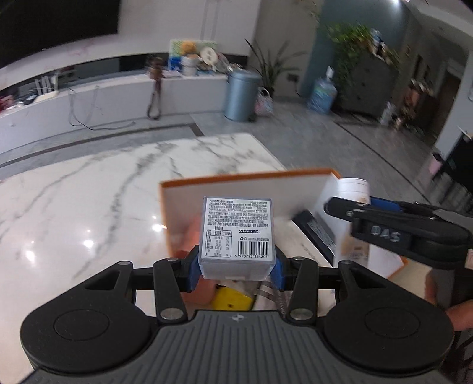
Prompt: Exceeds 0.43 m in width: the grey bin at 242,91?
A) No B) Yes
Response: A

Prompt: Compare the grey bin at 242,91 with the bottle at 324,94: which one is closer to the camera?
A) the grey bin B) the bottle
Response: A

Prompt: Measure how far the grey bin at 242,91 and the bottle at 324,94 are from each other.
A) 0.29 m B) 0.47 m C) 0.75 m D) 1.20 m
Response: D

